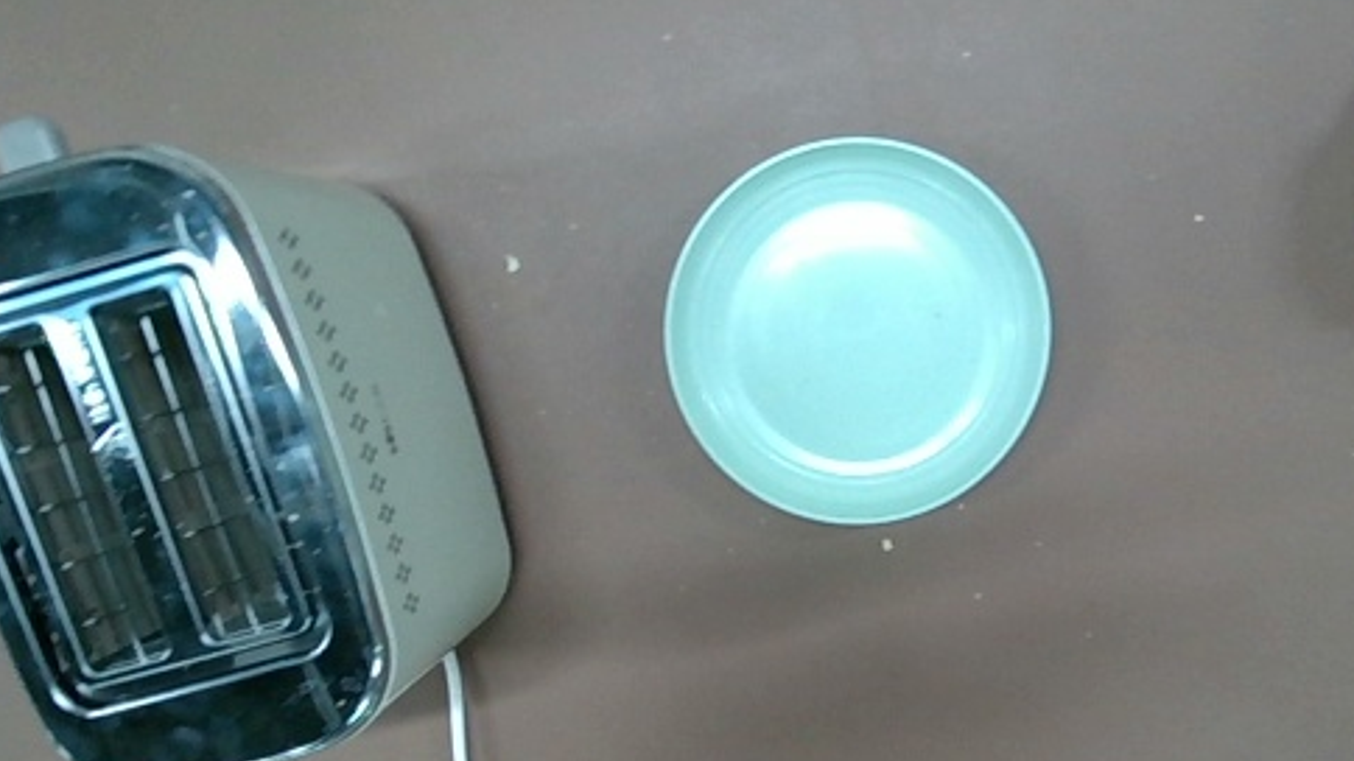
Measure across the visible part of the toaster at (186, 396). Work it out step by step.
Real size ≈ 24.4 cm
Opposite edges: (101, 151), (310, 751)
Apparent size = √((310 − 101)² + (751 − 151)²) = 635 px
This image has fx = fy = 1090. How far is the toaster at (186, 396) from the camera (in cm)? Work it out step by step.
Distance from the camera = focal length × real size ÷ apparent size = 1090 × 24.4 ÷ 635 = 41.9 cm
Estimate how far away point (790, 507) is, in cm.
57.6
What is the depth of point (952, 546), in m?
0.60
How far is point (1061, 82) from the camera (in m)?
0.56
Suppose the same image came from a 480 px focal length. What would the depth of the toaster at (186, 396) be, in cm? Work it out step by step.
Distance from the camera = focal length × real size ÷ apparent size = 480 × 24.4 ÷ 635 = 18.4 cm
